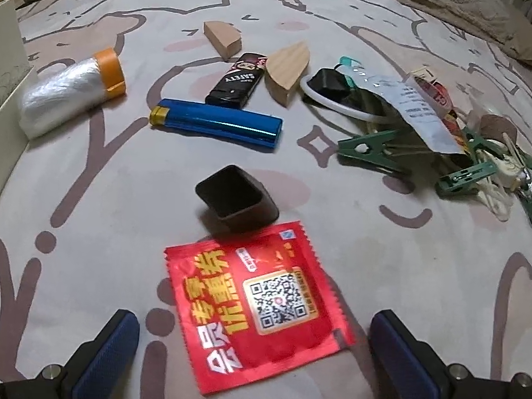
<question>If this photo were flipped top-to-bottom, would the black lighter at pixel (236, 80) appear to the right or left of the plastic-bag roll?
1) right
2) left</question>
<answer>1) right</answer>
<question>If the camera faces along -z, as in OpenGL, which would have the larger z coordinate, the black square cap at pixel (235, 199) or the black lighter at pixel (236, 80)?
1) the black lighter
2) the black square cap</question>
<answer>2) the black square cap</answer>
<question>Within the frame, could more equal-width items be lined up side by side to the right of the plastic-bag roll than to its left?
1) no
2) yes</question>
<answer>2) yes</answer>
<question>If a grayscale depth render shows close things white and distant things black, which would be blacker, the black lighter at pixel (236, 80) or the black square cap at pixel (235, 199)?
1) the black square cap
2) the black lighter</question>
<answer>2) the black lighter</answer>
